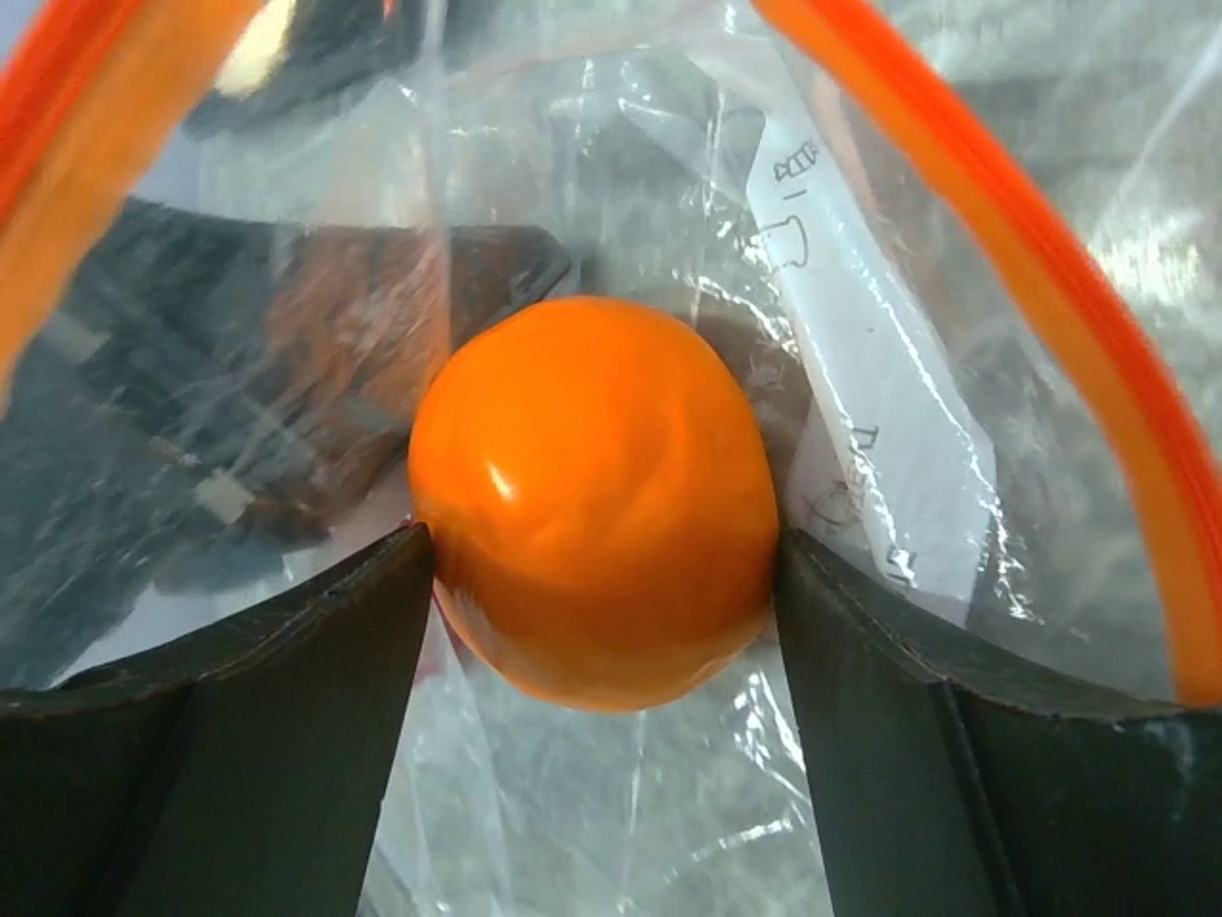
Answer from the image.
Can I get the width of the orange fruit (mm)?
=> 64
